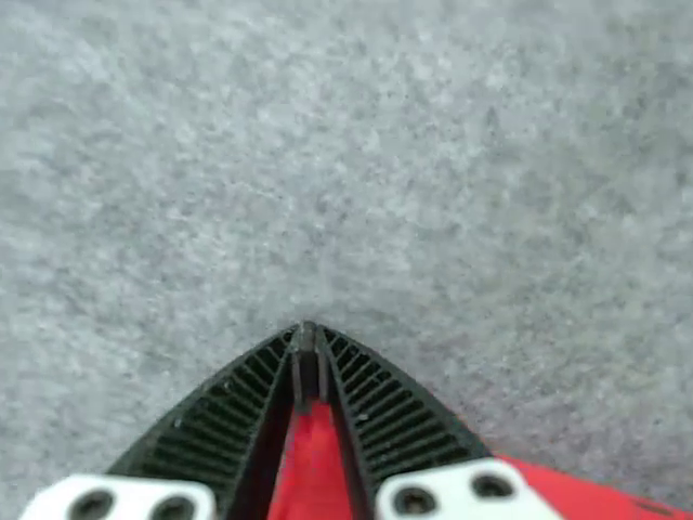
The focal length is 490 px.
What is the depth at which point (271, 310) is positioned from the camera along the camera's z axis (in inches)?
4.72

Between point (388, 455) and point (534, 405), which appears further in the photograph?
point (534, 405)

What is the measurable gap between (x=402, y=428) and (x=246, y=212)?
0.061 metres

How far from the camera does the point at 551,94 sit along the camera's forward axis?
117 mm

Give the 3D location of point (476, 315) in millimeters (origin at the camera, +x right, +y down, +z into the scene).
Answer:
(33, 14, 123)

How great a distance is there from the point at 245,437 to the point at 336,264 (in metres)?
0.046

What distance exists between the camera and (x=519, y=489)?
7.3cm

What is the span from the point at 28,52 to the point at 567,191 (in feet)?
0.425

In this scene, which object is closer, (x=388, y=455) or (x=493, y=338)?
(x=388, y=455)

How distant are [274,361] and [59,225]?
6.0 cm

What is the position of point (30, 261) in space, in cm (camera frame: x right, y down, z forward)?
(-7.4, 0.0, 11.6)

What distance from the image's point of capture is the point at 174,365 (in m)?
0.121

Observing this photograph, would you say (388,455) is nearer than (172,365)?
Yes

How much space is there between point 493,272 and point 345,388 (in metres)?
0.048

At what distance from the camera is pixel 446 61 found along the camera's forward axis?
11.5 centimetres

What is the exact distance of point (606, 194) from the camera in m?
0.121

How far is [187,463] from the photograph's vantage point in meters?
0.082

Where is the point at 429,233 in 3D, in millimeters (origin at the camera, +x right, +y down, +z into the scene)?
(21, -7, 119)

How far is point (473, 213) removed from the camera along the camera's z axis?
0.120m

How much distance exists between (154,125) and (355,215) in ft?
0.167

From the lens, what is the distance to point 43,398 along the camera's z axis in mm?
120
